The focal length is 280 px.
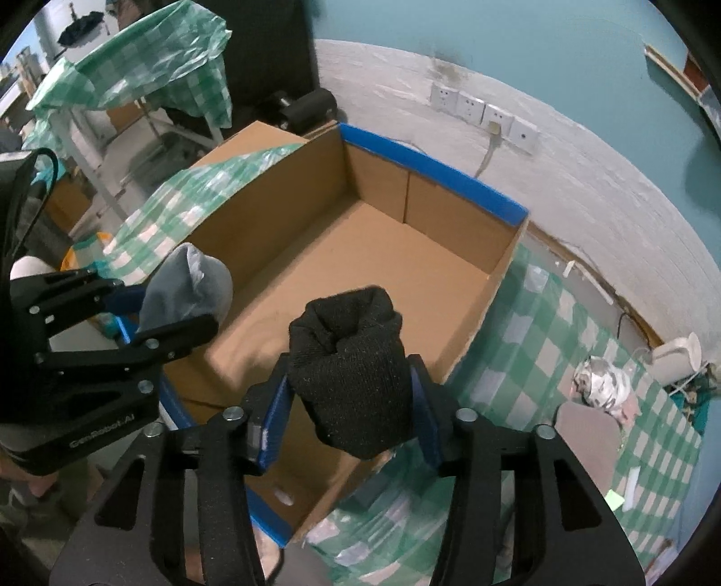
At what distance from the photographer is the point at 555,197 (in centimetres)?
60.5

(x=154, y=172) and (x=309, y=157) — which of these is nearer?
(x=309, y=157)

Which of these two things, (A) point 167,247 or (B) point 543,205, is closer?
(A) point 167,247

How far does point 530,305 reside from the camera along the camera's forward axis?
25.5 centimetres

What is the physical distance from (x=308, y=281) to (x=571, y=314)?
0.312 meters

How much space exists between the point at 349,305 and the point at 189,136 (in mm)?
1032

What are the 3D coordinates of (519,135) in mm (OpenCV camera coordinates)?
(461, -420, 557)

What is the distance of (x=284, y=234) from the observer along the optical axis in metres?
0.315

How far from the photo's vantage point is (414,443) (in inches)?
8.55

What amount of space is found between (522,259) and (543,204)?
1.887 ft

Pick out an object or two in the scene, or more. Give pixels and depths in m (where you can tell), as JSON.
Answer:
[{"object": "grey-blue sock", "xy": [188, 286], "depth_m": 0.137}, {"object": "rolled black sock", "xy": [349, 356], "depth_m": 0.096}, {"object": "box", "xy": [360, 271], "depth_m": 0.309}, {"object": "flat grey cloth", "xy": [586, 437]}, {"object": "white kettle", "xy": [676, 361]}]

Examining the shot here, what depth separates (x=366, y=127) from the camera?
935 millimetres

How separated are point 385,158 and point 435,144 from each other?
2.207 feet

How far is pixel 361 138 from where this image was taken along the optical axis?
271mm

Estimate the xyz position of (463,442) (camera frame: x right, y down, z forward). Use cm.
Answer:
(3.3, 4.3, 6.6)

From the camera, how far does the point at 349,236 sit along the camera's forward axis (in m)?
0.331

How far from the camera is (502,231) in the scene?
0.231m

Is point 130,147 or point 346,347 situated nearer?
point 346,347
